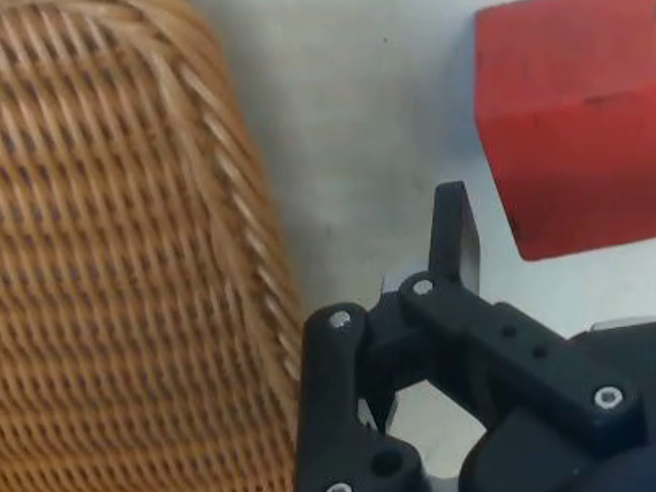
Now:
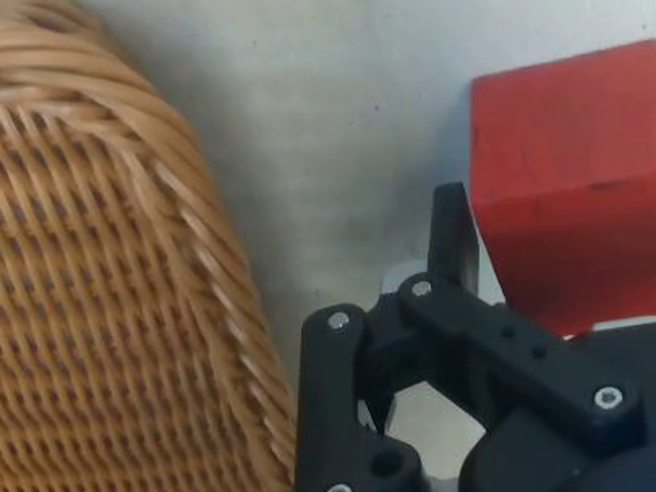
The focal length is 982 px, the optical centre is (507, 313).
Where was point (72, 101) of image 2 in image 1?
[107, 2]
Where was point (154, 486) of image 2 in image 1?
[170, 423]
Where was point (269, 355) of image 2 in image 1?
[284, 267]
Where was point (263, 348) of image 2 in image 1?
[278, 261]
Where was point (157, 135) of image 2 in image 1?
[184, 37]
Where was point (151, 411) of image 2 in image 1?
[169, 345]
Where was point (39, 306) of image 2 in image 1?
[65, 235]
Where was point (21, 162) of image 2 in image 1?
[51, 90]
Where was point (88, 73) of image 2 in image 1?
out of view
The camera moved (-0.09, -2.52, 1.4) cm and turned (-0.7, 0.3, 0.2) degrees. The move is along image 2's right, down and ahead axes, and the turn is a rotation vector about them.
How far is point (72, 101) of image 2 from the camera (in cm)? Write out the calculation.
Match in image 1: (107, 2)
Lens distortion: small
Corrected for the turn = (107, 2) rotated by (0.7, -0.3, -0.2) degrees = (98, -11)
Parallax in y = -11 - 101 = -112 px
Pixels from centre = -11 - 313 = -324 px
Depth = (focal length * move down - pixels from centre * move ahead) / parallax = (982 * (-2.52) - (-324) * 1.4) / (-112) = (-2474.64 - (-453.6)) / (-112) = -2021.04 / (-112) = 18.0 cm
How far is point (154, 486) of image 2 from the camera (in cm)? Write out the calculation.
Match in image 1: (170, 423)
Lens distortion: small
Corrected for the turn = (170, 423) rotated by (0.7, -0.3, -0.2) degrees = (165, 412)
Parallax in y = 412 - 486 = -74 px
Pixels from centre = 412 - 313 = 99 px
Depth = (focal length * move down - pixels from centre * move ahead) / parallax = (982 * (-2.52) - 99 * 1.4) / (-74) = (-2474.64 - 138.6) / (-74) = -2613.24 / (-74) = 35.3 cm
